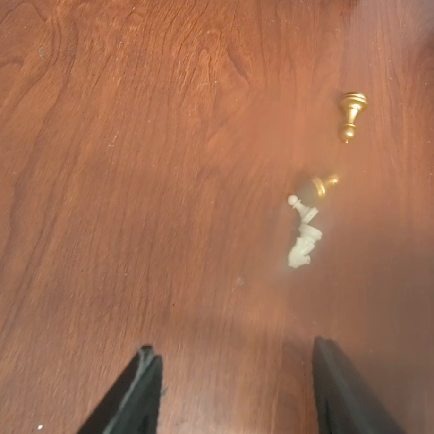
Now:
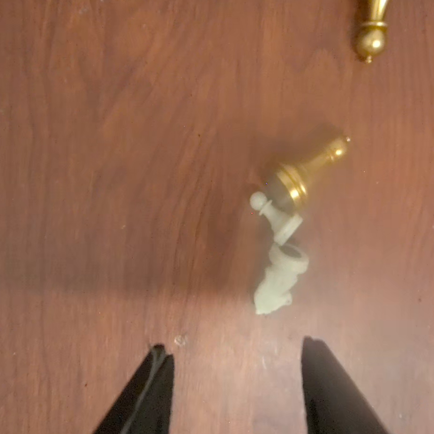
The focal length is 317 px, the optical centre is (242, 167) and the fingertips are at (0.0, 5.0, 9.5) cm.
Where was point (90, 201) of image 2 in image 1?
[194, 183]
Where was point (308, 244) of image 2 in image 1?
[317, 231]
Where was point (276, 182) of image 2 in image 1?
[306, 186]
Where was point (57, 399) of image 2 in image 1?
[151, 313]
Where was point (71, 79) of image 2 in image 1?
[193, 115]
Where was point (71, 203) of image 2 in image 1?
[182, 181]
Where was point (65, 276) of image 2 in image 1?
[171, 226]
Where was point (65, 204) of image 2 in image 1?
[178, 181]
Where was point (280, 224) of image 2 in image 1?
[305, 212]
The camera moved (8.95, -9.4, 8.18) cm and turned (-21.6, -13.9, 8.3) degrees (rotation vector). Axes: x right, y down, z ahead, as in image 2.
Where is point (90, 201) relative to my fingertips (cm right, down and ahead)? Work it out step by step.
In image 1: (194, 183)
Lens distortion: small
Without the rotation = (194, 183) rotated by (21.6, 13.9, -8.3) degrees = (265, 61)
Disparity in x = 265 - 90 = 175 px
Pixels from centre = 265 - 242 = 23 px
Depth = (focal length * move right - pixels from centre * move ahead) / disparity = (317 * 8.95 - 23 * 8.18) / 175 = (2837.15 - 188.14) / 175 = 2649.01 / 175 = 15.1 cm
Right of the camera = (x - centre x) * depth / focal length = (90 - 242) * 15.1 / 317 = -7.2 cm
Down from the camera = (y - centre y) * depth / focal length = (201 - 167) * 15.1 / 317 = 1.6 cm
From the fingertips = (right, down, depth) - fingertips = (-7.2, 1.6, 15.1) - (0.0, 5.0, 9.5) = (-7.2, -3.4, 5.6) cm
Between the fingers? no
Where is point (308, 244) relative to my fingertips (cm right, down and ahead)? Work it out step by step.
In image 1: (317, 231)
Lens distortion: small
Without the rotation = (317, 231) rotated by (21.6, 13.9, -8.3) degrees = (406, 91)
Disparity in y = 91 - 244 = -153 px
Pixels from centre = 91 - 167 = -76 px
Depth = (focal length * move down - pixels from centre * move ahead) / disparity = (317 * (-9.4) - (-76) * 8.18) / (-153) = (-2979.8 - (-621.68)) / (-153) = -2358.12 / (-153) = 15.4 cm
Right of the camera ≈ 3.2 cm
Down from the camera ≈ 3.5 cm
From the fingertips = (right, down, depth) - fingertips = (3.2, 3.5, 15.4) - (0.0, 5.0, 9.5) = (3.2, -1.5, 5.9) cm
Between the fingers? no
